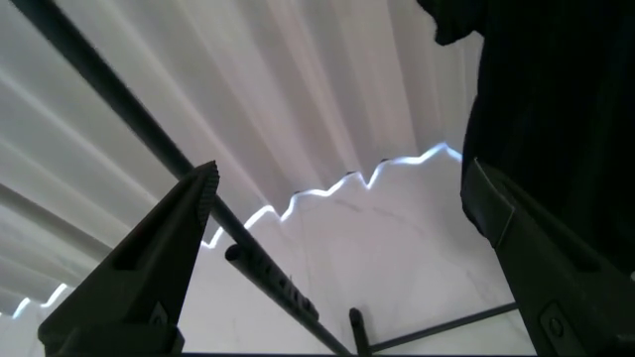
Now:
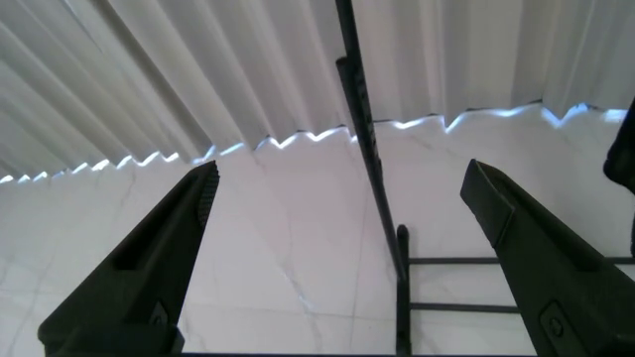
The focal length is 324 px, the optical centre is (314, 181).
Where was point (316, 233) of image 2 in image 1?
[267, 338]
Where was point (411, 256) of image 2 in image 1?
[371, 343]
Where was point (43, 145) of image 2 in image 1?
out of view
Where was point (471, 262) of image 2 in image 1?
[428, 329]
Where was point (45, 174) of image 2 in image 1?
out of view
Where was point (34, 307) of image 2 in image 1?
out of view
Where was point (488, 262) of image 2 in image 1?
[444, 325]
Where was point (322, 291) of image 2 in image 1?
out of view
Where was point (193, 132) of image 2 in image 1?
[103, 254]
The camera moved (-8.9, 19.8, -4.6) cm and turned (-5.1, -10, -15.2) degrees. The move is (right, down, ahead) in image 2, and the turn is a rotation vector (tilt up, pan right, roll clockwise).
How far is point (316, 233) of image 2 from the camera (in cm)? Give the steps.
Same point in image 1: (267, 338)
Lens distortion: small
Without the rotation = (267, 338) rotated by (5.1, 10, 15.2) degrees = (290, 292)
Disparity in y = 292 − 233 = 59 px
Pixels from centre = 292 − 181 = 111 px
Depth = (focal length × move down − pixels from centre × move ahead) / disparity = (324 × 19.8 − 111 × (-4.6)) / 59 = (6415.2 − (-510.6)) / 59 = 6925.8 / 59 = 117.4 cm
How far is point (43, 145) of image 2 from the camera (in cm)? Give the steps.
Same point in image 1: out of view, so can't triangulate
Depth ≈ 166.3 cm
